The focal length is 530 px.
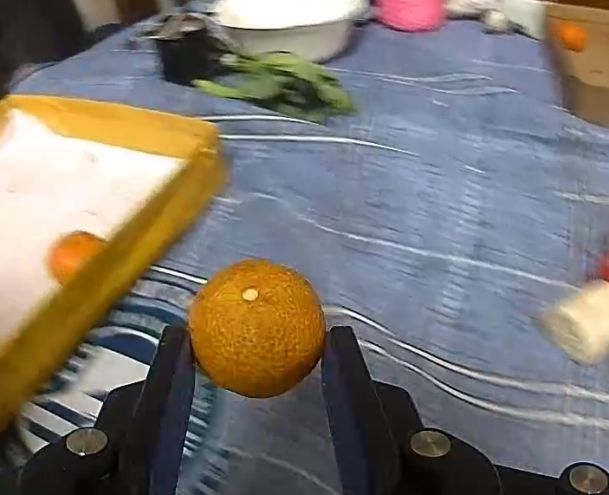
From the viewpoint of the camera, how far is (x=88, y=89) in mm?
453

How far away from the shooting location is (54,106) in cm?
39.3

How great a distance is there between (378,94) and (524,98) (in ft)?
0.42

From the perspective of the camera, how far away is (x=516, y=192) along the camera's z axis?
0.32 m

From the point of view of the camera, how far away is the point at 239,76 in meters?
0.47

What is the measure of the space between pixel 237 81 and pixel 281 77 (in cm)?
6.9

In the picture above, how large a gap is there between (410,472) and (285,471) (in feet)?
0.46

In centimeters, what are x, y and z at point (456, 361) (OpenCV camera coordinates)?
(7.1, 5.3, 23.8)

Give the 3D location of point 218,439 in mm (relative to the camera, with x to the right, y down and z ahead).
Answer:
(-35, 82, 214)

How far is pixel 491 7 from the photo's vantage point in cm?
54.4

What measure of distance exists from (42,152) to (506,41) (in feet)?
1.56

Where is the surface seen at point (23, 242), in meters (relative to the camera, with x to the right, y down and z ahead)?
(-0.184, -0.001, 0.316)

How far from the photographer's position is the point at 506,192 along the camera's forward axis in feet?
1.05

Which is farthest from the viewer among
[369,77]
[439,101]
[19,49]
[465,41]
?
[19,49]

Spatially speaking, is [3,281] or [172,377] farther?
[3,281]

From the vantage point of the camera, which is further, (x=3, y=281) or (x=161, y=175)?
(x=161, y=175)

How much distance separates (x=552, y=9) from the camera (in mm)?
501

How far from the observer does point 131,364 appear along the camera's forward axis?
24.7 centimetres

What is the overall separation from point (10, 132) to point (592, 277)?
0.46 meters

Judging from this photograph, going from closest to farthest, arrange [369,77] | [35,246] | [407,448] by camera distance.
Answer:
1. [407,448]
2. [35,246]
3. [369,77]

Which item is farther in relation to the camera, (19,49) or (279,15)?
(19,49)

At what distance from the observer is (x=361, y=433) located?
8.1cm

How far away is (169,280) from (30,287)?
87 mm
